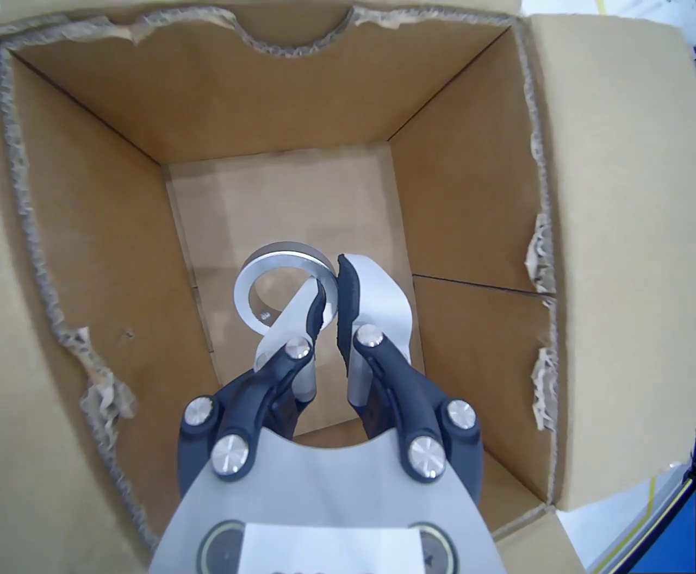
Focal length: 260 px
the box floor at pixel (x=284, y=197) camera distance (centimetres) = 24.7
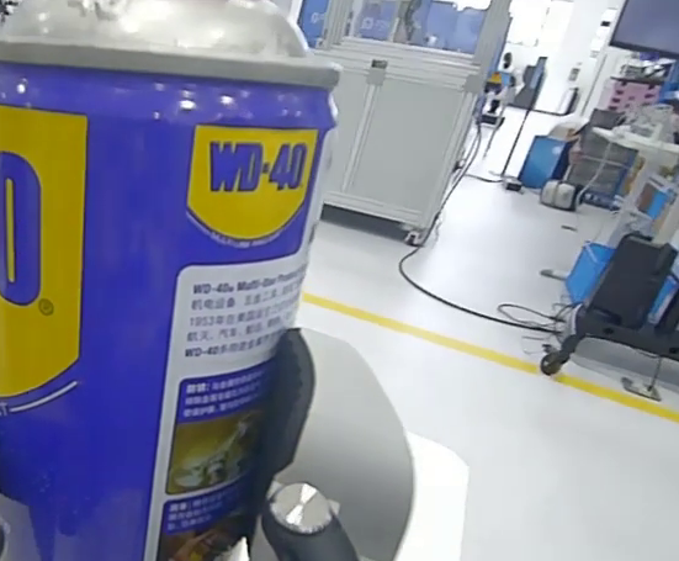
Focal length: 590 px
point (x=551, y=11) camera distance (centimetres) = 614.8
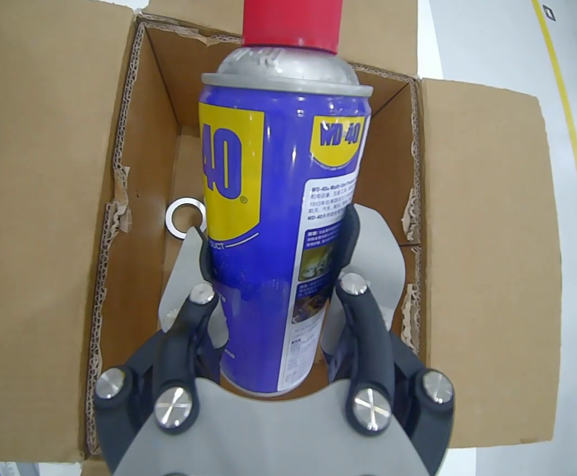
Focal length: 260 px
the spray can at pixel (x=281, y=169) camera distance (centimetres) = 8.4
